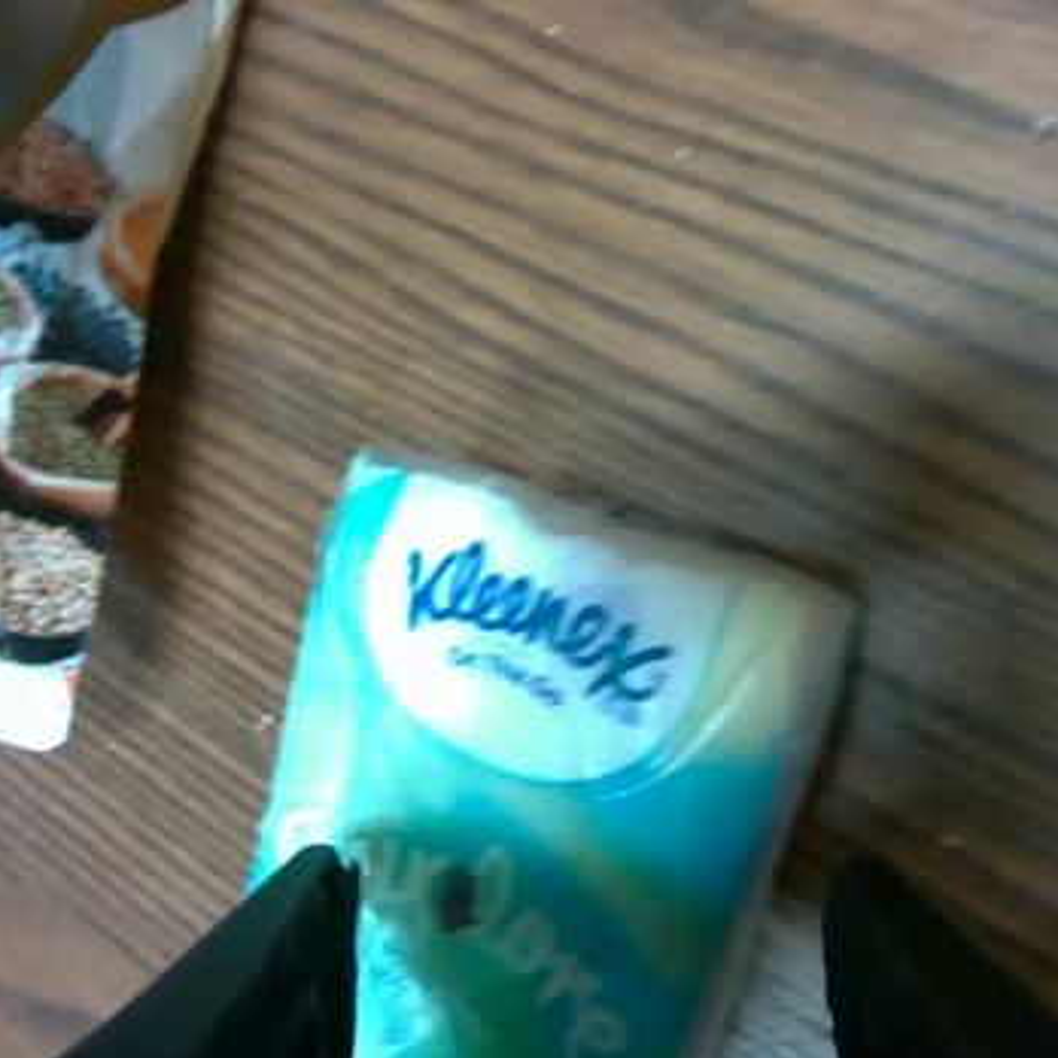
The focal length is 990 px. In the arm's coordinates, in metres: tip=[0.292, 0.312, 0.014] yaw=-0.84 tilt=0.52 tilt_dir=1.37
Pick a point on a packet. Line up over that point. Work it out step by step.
Packet: pixel (570, 670)
Where the gripper would land: (615, 905)
Gap right in the picture ≈ -0.005 m
Gap up in the picture ≈ 0.022 m
Picture right, in the arm's axes = (cos(yaw), sin(yaw)) = (cos(-0.84), sin(-0.84)) = (0.667, -0.745)
Picture up, in the arm's axes = (-sin(yaw), cos(yaw)) = (0.745, 0.667)
Move = gap right · picture right + gap up · picture up = -0.005 · (0.667, -0.745) + 0.022 · (0.745, 0.667) = (0.013, 0.018) m
New position = tip + move = (0.292, 0.312) + (0.013, 0.018) = (0.305, 0.330) m
Length of the move = √(0.013² + 0.018²) = 0.022 m
Lined up already (within 0.02 m)? 0.022 ≥ 0.02, so no
